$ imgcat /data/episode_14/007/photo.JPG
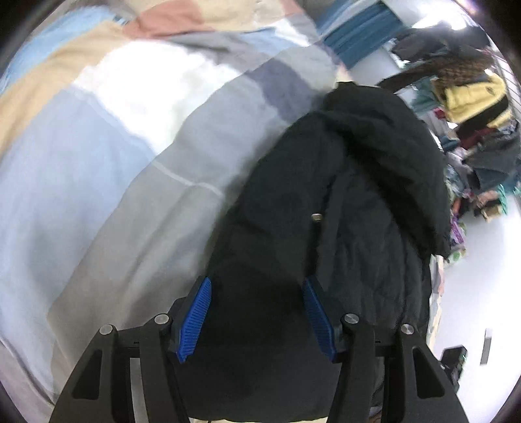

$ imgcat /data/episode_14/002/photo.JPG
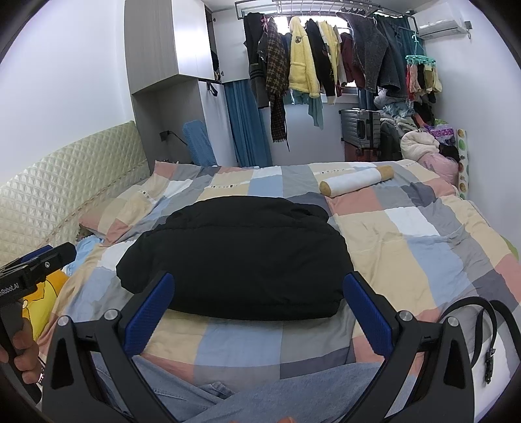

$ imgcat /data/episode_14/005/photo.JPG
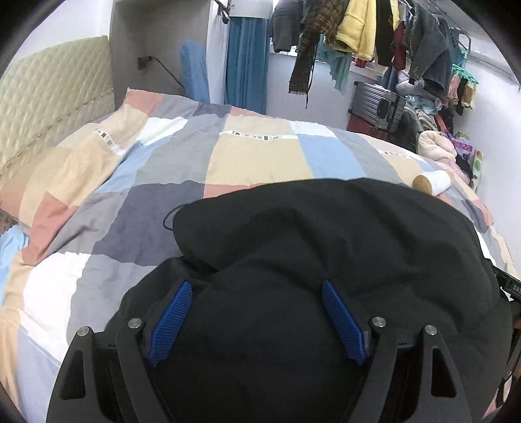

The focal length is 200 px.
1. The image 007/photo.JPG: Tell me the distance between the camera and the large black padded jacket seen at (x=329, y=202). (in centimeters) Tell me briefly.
About 18.2 cm from the camera.
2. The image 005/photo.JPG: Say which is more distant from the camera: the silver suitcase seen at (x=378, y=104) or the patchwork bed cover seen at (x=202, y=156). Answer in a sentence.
My answer is the silver suitcase.
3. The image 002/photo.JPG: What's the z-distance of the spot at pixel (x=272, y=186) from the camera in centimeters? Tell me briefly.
Roughly 93.7 cm.
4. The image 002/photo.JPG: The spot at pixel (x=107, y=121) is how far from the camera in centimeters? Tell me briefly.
Close to 103.5 cm.
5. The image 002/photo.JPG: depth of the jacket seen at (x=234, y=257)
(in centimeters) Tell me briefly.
About 36.4 cm.
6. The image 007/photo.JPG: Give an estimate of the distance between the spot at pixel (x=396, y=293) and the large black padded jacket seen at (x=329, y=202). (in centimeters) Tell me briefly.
Best guess: 19.7 cm.
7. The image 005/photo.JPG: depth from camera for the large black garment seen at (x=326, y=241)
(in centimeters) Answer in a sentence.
It's about 12.8 cm away.
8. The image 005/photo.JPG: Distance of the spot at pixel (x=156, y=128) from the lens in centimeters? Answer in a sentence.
It's roughly 55.4 cm from the lens.
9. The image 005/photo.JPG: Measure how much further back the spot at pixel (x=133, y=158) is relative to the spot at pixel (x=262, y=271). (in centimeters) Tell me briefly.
By about 30.4 cm.
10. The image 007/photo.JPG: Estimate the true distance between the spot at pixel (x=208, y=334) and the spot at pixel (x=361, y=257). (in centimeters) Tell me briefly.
19.4 cm
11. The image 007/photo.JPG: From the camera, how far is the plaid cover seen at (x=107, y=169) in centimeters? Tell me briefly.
Somewhere near 12.5 cm.
